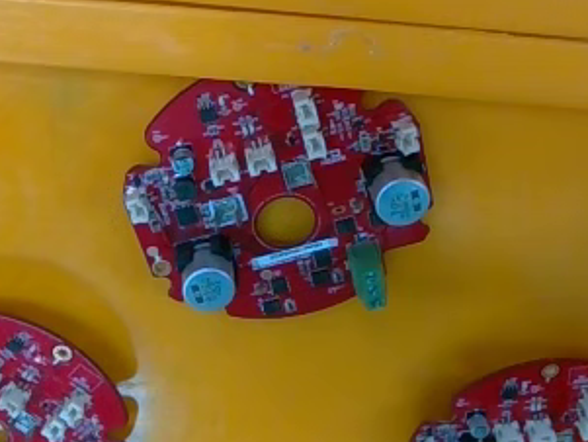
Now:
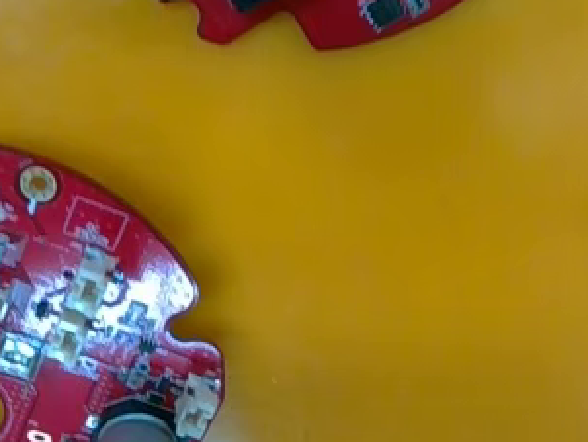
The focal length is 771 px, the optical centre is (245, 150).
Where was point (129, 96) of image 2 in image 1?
[123, 308]
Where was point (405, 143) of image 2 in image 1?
[264, 369]
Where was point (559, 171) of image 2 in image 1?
[344, 404]
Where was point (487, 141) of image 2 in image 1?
[309, 380]
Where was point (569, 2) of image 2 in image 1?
[374, 326]
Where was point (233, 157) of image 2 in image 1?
[169, 351]
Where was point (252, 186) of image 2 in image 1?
[175, 367]
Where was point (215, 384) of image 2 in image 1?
out of view
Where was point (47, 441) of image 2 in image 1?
out of view
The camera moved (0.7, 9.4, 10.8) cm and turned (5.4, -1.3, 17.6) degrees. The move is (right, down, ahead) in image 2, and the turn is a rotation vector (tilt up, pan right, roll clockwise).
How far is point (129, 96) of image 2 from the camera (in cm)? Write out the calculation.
Same point in image 1: (123, 308)
Lens distortion: small
Without the rotation = (123, 308) rotated by (-5.4, 1.3, -17.6) degrees = (204, 412)
Parallax in y = 412 − 96 = 316 px
Pixels from centre = 412 − 150 = 262 px
Depth = (focal length × move down − pixels from centre × move ahead) / parallax = (771 × 9.4 − 262 × 10.8) / 316 = (7247.4 − 2829.6) / 316 = 4417.8 / 316 = 14.0 cm
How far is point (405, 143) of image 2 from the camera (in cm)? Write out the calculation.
Same point in image 1: (264, 369)
Lens distortion: small
Without the rotation = (264, 369) rotated by (-5.4, 1.3, -17.6) degrees = (361, 430)
Parallax in y = 430 − 143 = 287 px
Pixels from centre = 430 − 150 = 280 px
Depth = (focal length × move down − pixels from centre × move ahead) / parallax = (771 × 9.4 − 280 × 10.8) / 287 = (7247.4 − 3024) / 287 = 4223.4 / 287 = 14.7 cm
